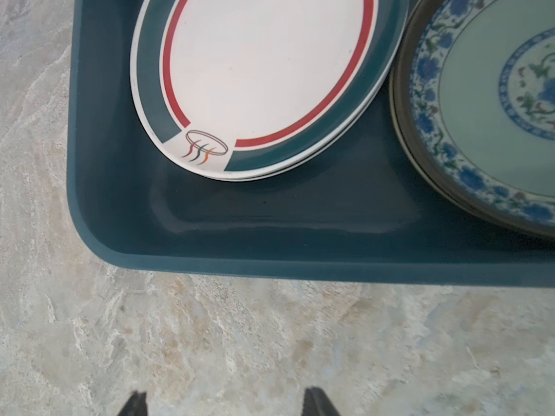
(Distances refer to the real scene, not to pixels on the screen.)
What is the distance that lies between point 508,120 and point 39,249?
0.36 m

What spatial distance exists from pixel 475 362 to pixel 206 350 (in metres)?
0.16

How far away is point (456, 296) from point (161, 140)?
0.20 metres

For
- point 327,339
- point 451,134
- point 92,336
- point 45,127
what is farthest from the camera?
point 45,127

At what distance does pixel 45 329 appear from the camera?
0.858 feet

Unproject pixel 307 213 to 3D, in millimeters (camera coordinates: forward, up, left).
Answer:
(219, -4, -17)

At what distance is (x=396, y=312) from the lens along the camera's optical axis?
208mm

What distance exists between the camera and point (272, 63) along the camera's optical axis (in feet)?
0.71

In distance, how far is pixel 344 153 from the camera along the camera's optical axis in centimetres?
21.8

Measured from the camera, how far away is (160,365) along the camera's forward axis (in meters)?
0.23

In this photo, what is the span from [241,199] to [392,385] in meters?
0.14

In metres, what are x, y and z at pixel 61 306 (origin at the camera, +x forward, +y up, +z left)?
(0.261, -0.082, 0.194)

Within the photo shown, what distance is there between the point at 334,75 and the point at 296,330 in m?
0.15

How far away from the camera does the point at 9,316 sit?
27.3cm

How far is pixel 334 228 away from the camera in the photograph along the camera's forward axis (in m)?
0.21

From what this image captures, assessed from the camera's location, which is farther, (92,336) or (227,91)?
(92,336)

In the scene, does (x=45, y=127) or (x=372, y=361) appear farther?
(x=45, y=127)

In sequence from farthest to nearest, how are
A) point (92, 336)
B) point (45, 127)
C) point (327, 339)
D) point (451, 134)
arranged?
point (45, 127)
point (92, 336)
point (327, 339)
point (451, 134)

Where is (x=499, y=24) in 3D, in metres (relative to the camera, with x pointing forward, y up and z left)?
(0.197, 0.087, -0.111)

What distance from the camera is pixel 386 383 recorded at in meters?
0.20

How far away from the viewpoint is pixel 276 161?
19.5cm

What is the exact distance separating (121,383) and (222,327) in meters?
0.10

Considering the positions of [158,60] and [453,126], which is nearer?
[453,126]
